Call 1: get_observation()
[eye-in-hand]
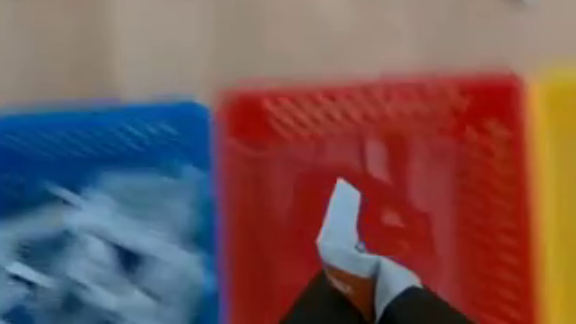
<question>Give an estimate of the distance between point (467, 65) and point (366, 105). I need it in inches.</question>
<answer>2.7 in</answer>
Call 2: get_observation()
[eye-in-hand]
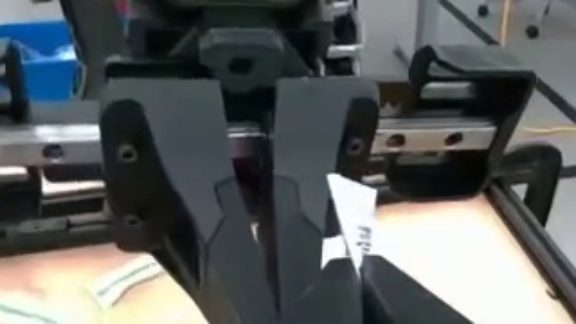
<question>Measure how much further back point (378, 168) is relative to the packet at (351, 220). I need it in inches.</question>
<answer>3.4 in</answer>
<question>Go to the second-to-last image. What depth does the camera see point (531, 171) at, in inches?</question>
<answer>8.2 in</answer>
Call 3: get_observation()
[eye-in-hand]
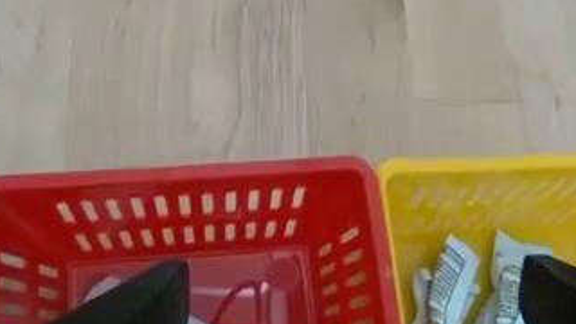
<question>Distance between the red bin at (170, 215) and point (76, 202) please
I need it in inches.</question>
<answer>1.1 in</answer>
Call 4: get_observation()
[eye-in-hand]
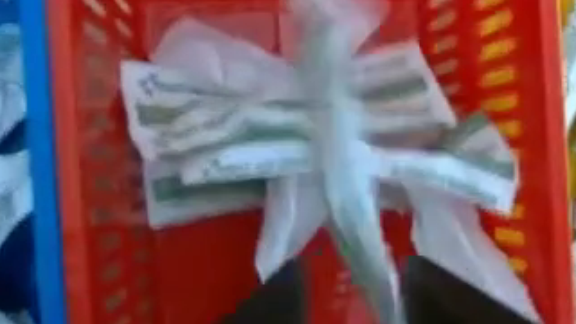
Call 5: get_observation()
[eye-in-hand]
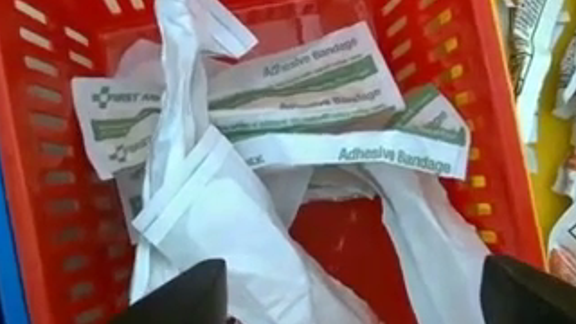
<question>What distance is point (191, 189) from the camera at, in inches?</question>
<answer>5.6 in</answer>
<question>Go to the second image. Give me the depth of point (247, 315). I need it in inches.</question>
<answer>4.8 in</answer>
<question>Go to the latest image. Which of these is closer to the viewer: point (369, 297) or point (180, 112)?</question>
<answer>point (180, 112)</answer>
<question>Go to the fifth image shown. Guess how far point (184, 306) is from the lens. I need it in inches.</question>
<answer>3.2 in</answer>
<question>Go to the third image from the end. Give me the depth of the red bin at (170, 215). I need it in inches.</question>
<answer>7.2 in</answer>
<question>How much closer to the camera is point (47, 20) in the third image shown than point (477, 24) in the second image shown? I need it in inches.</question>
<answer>121.4 in</answer>
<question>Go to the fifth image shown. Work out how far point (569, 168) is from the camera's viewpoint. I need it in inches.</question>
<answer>7.2 in</answer>
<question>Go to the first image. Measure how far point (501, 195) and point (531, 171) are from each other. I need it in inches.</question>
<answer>0.9 in</answer>
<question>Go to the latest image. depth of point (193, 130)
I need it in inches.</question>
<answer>5.6 in</answer>
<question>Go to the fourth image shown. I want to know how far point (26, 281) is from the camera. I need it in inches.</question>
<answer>6.2 in</answer>
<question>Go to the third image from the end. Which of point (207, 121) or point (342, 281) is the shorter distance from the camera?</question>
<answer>point (342, 281)</answer>
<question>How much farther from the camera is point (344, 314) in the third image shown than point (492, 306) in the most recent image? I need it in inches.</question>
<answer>3.4 in</answer>
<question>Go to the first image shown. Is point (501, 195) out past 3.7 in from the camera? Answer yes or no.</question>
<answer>yes</answer>
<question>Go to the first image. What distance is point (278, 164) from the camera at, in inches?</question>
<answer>10.4 in</answer>
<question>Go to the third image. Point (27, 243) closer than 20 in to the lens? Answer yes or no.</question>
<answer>yes</answer>
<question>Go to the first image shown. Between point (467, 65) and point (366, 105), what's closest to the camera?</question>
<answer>point (366, 105)</answer>
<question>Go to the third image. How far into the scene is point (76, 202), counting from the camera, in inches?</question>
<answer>6.6 in</answer>
